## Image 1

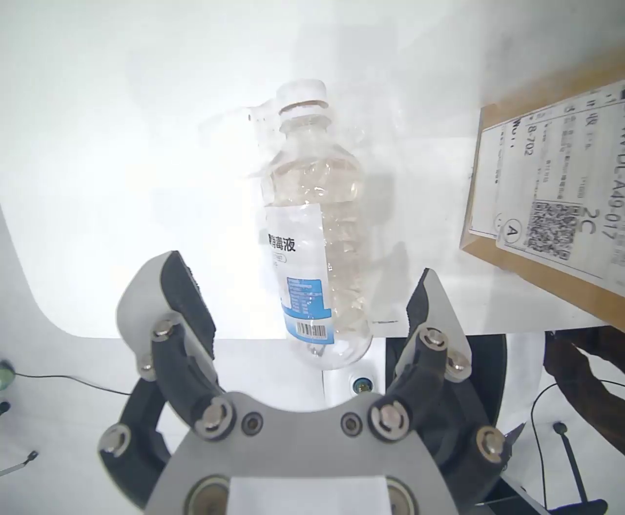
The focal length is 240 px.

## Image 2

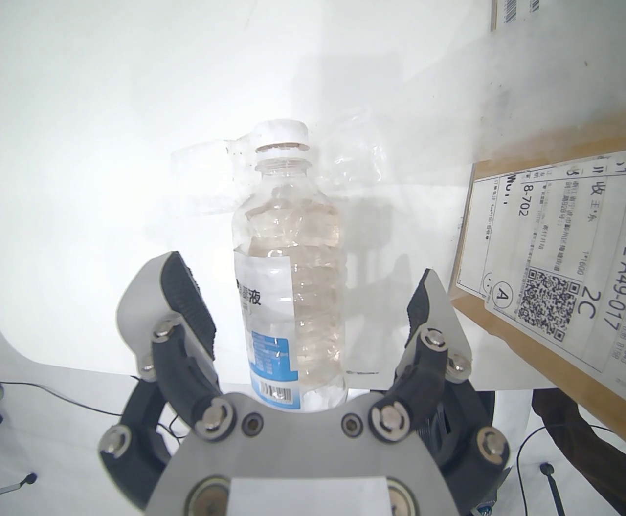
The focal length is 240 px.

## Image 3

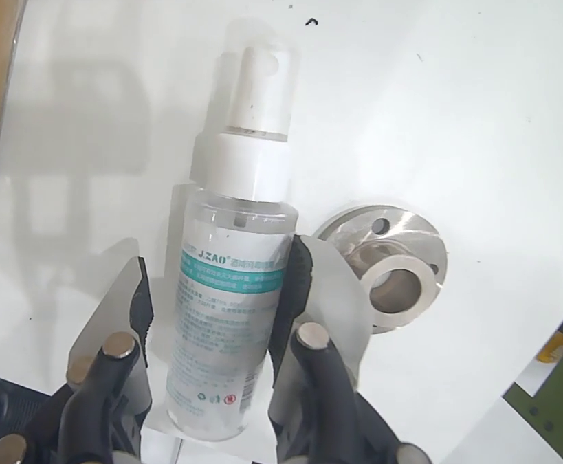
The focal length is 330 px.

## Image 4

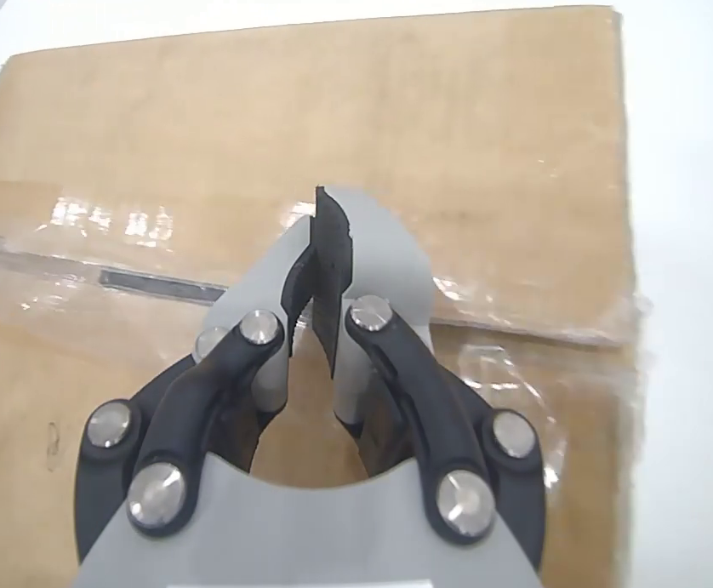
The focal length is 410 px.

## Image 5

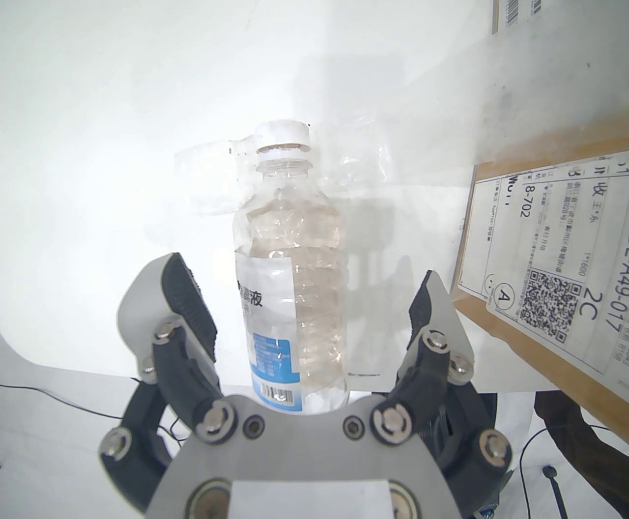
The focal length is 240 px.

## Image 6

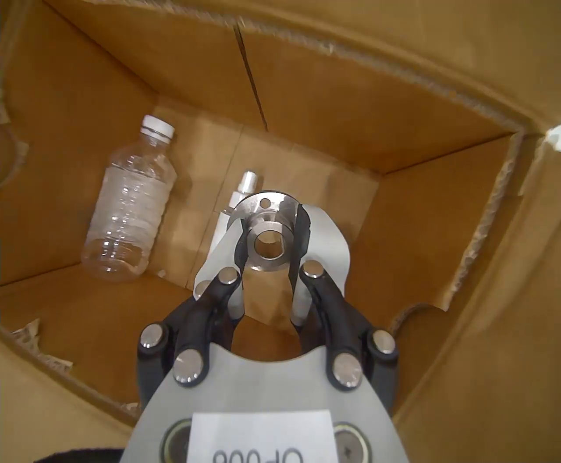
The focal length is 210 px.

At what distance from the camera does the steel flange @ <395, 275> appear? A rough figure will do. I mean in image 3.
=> Somewhere near 13 centimetres.
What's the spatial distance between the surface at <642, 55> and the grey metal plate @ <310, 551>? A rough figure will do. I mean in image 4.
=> Roughly 38 centimetres.
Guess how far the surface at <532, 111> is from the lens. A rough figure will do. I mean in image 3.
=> I'd say 14 centimetres.
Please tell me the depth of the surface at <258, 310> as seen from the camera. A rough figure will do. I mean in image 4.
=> It's roughly 9 centimetres from the lens.
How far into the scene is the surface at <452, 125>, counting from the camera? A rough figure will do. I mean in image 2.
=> Roughly 15 centimetres.
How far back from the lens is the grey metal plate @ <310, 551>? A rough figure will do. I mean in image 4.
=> Roughly 6 centimetres.
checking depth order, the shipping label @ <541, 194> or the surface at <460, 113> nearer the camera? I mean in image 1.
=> The closer one is the shipping label @ <541, 194>.
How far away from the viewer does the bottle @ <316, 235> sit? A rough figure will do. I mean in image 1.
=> About 13 centimetres.
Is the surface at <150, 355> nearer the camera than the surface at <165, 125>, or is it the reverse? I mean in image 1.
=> Going with the surface at <150, 355>.
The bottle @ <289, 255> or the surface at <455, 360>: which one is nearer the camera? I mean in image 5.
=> The surface at <455, 360> is in front.
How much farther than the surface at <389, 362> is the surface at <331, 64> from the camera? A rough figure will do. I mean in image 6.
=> Roughly 4 centimetres.
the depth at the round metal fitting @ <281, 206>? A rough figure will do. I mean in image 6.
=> The round metal fitting @ <281, 206> sits about 14 centimetres away.
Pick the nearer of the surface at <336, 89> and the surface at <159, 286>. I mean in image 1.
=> That's the surface at <159, 286>.
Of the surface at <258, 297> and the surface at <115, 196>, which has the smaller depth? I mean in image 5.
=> Looks like the surface at <258, 297>.
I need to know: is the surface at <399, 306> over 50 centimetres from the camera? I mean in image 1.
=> No
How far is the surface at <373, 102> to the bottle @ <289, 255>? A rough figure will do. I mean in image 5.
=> Straight line: 12 centimetres.
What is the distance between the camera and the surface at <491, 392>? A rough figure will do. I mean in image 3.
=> Roughly 18 centimetres from the viewpoint.
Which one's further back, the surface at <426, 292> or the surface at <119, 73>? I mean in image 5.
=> The farther one is the surface at <119, 73>.
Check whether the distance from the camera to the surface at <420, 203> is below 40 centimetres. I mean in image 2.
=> Yes
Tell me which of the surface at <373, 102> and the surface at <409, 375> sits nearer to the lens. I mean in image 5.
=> Looks like the surface at <409, 375>.
